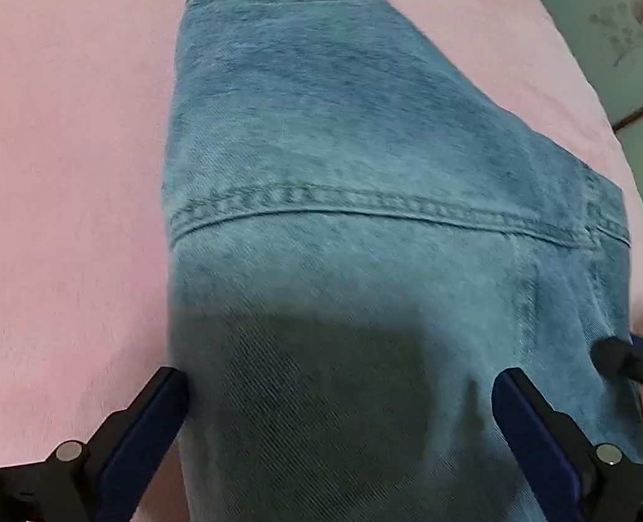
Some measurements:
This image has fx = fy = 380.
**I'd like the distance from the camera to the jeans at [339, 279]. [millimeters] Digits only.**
117

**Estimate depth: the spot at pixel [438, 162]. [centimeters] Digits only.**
14.3

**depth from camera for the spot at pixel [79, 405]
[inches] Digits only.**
4.6

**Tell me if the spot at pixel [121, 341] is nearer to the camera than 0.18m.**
Yep

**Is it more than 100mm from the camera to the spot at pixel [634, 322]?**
Yep

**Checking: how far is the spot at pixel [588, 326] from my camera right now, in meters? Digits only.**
0.176

